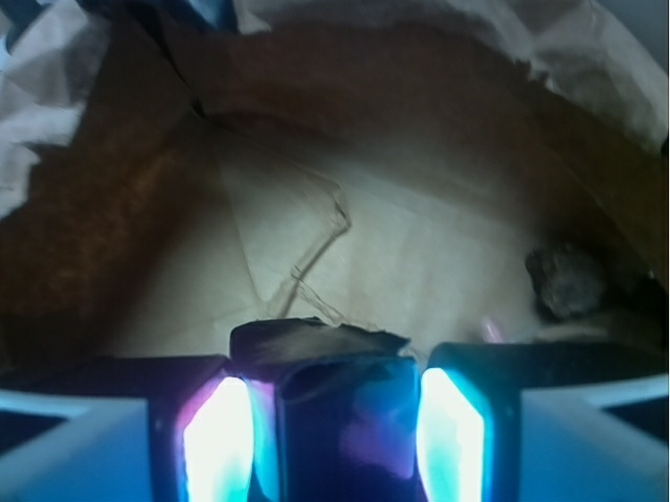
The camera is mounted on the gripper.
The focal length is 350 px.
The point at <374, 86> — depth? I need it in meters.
~0.144 m
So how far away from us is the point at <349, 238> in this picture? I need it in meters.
~0.172 m
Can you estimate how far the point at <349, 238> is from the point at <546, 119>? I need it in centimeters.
~9.5 cm
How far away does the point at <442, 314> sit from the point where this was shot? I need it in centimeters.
~16.1 cm
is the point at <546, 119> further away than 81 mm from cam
Yes
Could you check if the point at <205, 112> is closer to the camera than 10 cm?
No
